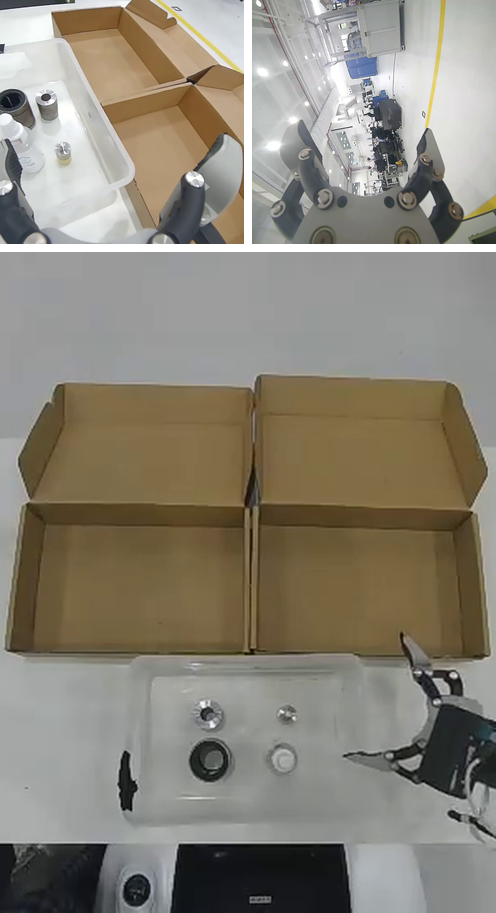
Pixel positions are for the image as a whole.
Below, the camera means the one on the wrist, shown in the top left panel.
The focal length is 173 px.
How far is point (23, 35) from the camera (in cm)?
48.4
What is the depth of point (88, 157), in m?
0.324
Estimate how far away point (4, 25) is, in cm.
50.1
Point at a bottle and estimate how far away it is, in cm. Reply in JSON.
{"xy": [20, 146], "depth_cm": 22.3}
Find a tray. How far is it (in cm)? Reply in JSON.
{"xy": [94, 103], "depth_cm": 26.5}
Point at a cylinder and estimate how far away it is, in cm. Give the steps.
Pixel: (47, 105)
Edge pixels: (43, 90), (53, 120)
Span in the image = √((53 - 43)² + (120 - 90)²) = 32 px
Actual span ≈ 6.1 cm
Depth = focal length · actual span / span in the image = 173 · 6.1 / 32 = 33.0 cm
